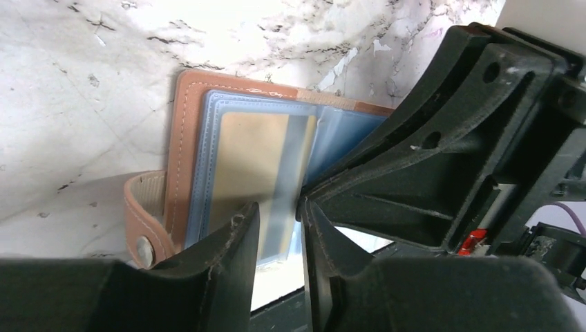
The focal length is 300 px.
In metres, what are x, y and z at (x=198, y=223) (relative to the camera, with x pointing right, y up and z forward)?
(-0.046, -0.025, 0.140)

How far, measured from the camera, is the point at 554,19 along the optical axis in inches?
4.63

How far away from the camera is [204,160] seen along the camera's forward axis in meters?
0.130

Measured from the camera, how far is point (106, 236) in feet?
0.392

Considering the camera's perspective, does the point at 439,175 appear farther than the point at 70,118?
Yes

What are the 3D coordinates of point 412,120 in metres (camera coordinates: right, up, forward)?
(0.057, 0.024, 0.147)

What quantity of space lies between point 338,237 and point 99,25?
0.100 metres

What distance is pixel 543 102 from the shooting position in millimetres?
109

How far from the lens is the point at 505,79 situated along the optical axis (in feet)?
0.343

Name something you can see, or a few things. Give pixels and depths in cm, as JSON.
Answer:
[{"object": "tan credit card", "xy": [258, 148], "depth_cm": 14.5}]

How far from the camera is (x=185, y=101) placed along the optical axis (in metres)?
0.117

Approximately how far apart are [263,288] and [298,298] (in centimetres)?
4.4

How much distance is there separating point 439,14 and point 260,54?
0.476ft

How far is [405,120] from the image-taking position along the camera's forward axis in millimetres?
148

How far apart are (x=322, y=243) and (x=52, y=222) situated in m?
0.096

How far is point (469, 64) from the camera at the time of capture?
0.133 metres

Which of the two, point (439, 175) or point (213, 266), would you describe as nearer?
point (213, 266)
